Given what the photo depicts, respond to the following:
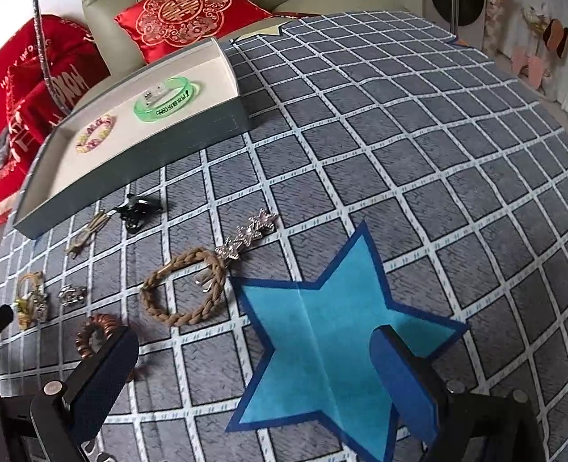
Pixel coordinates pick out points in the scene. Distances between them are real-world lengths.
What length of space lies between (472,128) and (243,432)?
278mm

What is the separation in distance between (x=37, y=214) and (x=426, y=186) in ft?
1.157

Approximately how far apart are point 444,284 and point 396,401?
0.080 m

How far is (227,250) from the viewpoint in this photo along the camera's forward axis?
15.9 cm

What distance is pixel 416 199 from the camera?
0.162 metres

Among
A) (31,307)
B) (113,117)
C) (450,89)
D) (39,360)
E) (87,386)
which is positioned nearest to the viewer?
(87,386)

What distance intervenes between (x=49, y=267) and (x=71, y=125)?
0.264 meters

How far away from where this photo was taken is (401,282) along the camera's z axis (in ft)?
0.456

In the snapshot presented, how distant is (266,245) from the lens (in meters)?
0.165

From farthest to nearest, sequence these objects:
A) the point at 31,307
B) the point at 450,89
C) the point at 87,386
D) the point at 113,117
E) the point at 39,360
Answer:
the point at 113,117, the point at 450,89, the point at 31,307, the point at 39,360, the point at 87,386

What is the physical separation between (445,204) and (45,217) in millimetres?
359

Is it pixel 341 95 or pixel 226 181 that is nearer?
pixel 226 181

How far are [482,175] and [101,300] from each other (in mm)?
298

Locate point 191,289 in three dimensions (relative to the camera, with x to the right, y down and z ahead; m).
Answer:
(-0.057, 0.036, 0.160)

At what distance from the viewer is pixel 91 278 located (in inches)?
7.05

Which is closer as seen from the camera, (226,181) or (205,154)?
(226,181)

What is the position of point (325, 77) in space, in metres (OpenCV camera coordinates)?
(0.046, -0.158, 0.250)

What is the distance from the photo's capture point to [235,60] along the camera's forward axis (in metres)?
0.312

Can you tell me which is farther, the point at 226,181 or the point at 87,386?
the point at 226,181

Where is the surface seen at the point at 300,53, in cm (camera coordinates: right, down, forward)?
(2.7, -22.0, 29.1)

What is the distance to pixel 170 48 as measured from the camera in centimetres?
62.4

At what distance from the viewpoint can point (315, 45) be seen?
0.297 m

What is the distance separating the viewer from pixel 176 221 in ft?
0.621
